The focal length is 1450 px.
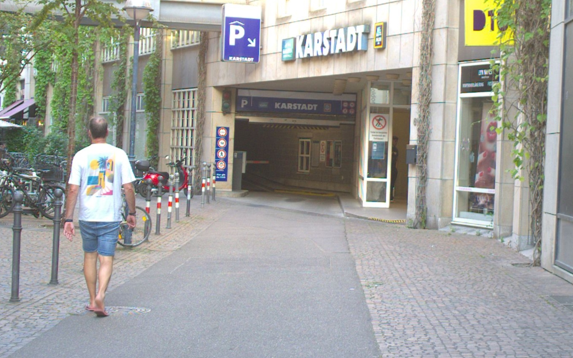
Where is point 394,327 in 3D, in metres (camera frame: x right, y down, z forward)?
(0.93, 1.27, 12.50)

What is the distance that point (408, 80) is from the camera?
35.2m

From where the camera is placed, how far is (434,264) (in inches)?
764

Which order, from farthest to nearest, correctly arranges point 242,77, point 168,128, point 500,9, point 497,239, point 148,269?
1. point 168,128
2. point 242,77
3. point 497,239
4. point 500,9
5. point 148,269

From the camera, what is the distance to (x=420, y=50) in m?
30.0

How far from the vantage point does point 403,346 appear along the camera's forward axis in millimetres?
11254

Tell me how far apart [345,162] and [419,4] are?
17299mm

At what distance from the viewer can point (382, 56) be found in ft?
104

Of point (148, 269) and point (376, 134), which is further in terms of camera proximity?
point (376, 134)

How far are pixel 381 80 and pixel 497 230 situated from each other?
353 inches

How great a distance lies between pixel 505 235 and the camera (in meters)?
26.0

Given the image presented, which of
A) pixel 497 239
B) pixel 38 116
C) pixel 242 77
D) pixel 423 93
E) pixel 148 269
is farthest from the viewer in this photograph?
pixel 38 116

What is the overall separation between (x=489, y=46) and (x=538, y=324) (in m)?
10.7

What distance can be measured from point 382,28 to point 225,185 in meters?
8.13

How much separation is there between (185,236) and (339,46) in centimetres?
928

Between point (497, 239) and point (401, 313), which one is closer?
point (401, 313)

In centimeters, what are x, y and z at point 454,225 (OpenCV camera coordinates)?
(329, 90, 2836)

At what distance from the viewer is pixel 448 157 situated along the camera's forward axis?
93.7ft

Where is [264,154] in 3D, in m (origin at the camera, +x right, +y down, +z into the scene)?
(-0.82, -0.94, 54.73)

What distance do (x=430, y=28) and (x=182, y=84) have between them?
1964 centimetres

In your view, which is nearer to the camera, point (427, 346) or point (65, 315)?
point (427, 346)

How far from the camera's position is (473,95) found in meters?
28.2

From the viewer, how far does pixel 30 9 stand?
34509mm
